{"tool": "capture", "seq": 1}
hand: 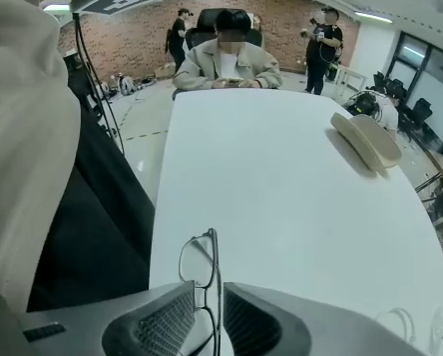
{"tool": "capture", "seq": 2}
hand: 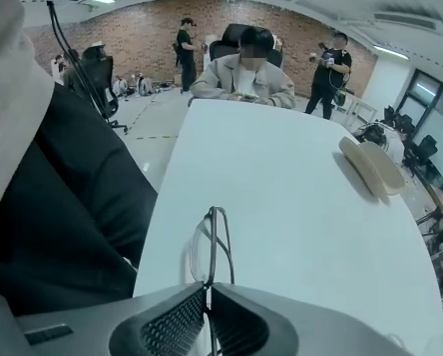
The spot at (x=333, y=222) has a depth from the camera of 194 mm.
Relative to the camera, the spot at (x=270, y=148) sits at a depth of 313 mm.
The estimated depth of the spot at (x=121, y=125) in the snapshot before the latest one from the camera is 2002 mm.
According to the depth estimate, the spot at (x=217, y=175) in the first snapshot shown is 232 mm from the camera.
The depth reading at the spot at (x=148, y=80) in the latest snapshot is 3336 mm.
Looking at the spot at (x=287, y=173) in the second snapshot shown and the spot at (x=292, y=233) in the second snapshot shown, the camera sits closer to the spot at (x=292, y=233) in the second snapshot shown.
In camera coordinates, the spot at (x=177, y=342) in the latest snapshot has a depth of 51 mm.
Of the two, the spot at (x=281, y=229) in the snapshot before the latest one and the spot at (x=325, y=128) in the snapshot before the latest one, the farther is the spot at (x=325, y=128) in the snapshot before the latest one.
